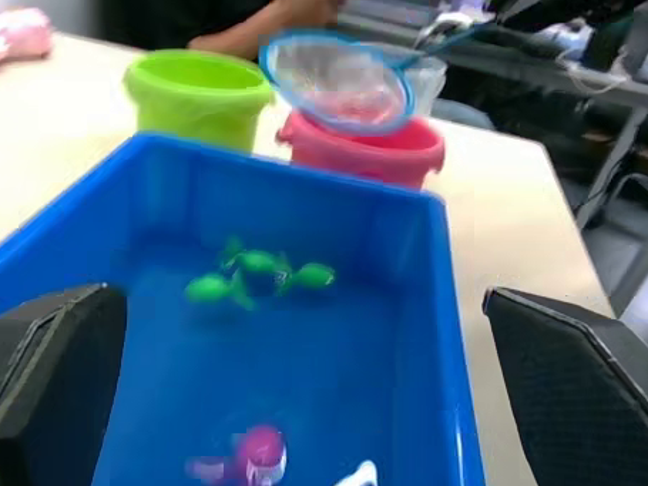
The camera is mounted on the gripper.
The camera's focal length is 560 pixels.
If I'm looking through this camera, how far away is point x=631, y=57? 122.2 cm.
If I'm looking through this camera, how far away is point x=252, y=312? 31.2 cm.
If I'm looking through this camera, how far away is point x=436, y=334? 22.4 cm.
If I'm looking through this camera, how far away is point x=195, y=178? 33.8 cm.
